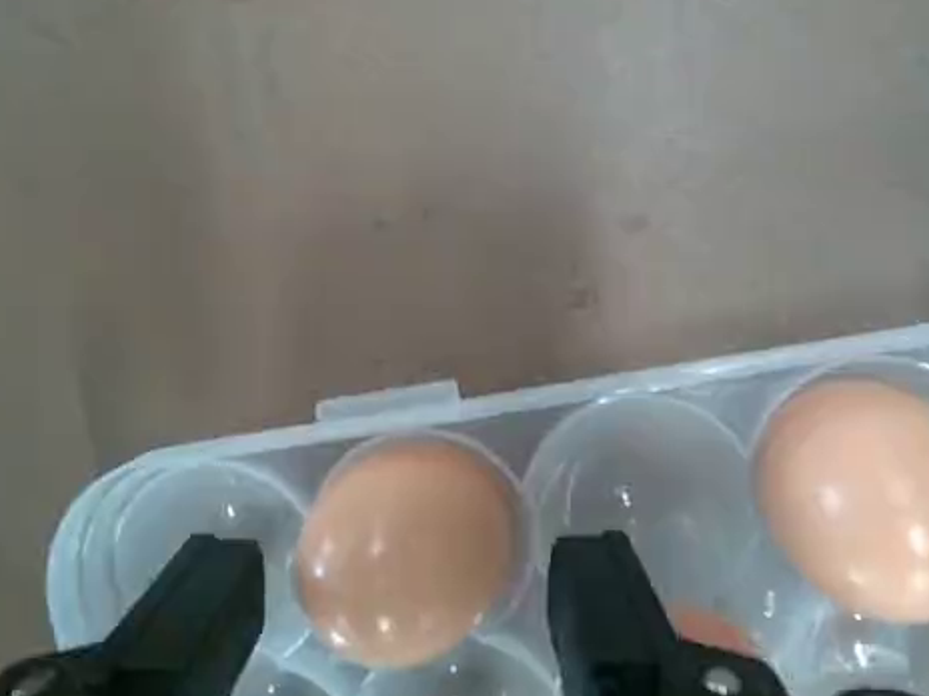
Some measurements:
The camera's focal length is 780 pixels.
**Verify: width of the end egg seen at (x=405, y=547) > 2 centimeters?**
yep

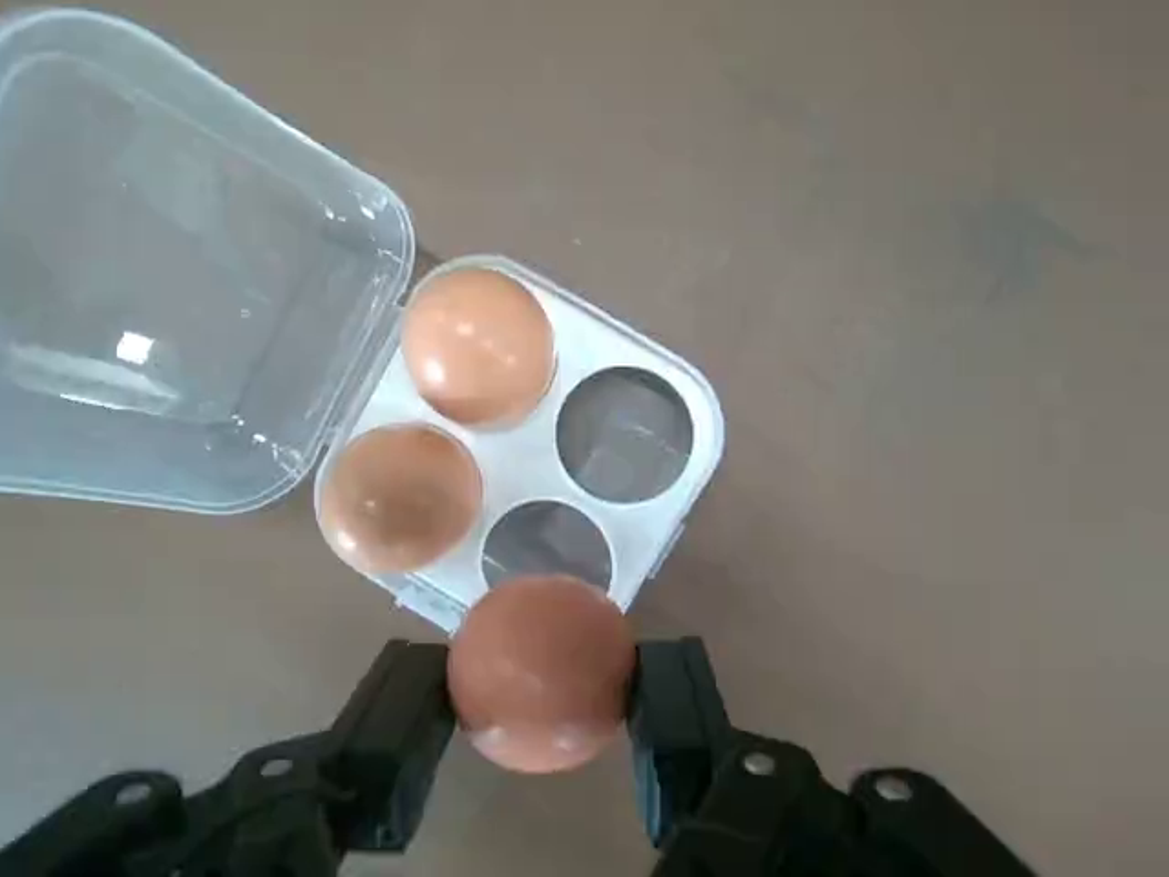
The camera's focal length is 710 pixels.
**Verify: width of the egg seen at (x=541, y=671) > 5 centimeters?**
nope

